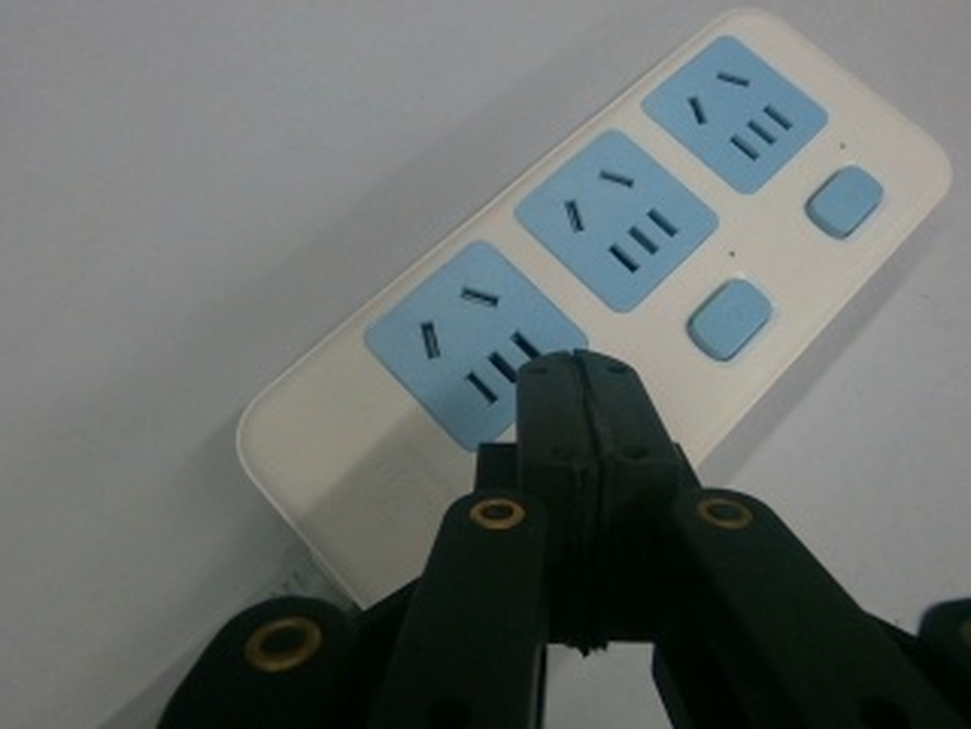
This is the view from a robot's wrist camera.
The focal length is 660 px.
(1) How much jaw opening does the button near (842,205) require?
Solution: 1.2 cm
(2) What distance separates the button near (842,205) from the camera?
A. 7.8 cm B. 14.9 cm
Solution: B
